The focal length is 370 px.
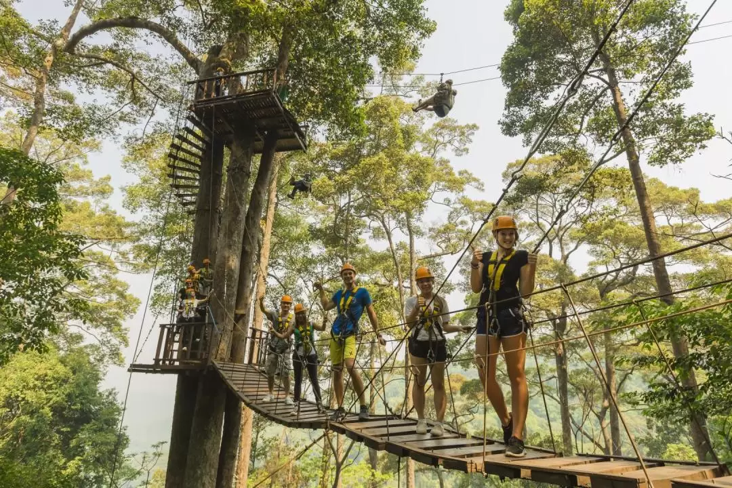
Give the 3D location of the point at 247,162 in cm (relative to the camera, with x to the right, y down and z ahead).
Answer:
(-241, -166, 753)

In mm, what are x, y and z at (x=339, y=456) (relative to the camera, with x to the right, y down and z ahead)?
(-798, 6333, 11070)

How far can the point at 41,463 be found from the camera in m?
14.0

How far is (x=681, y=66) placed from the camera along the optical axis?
28.8 ft

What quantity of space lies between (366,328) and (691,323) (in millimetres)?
13598

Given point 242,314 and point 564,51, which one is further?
point 564,51

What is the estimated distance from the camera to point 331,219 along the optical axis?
15992 millimetres

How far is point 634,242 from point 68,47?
19095 mm

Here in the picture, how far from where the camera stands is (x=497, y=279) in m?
2.66

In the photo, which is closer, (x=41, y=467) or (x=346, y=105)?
(x=346, y=105)

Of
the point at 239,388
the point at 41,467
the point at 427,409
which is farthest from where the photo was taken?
the point at 427,409

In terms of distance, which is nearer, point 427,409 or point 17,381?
point 17,381

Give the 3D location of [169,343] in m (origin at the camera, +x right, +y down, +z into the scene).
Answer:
(-2.96, 1.50, 5.58)

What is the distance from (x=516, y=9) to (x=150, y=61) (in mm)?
12104

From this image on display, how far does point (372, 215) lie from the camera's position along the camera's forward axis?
15070mm

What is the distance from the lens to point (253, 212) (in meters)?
7.66

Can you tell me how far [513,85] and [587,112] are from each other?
295 centimetres

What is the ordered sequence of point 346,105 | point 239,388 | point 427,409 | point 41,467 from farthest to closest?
1. point 427,409
2. point 41,467
3. point 346,105
4. point 239,388

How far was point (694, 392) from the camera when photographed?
446 centimetres

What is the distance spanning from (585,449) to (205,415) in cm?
3954

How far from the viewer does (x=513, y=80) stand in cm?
1183

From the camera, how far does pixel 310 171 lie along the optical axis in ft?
49.2

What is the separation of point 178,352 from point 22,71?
1330 cm
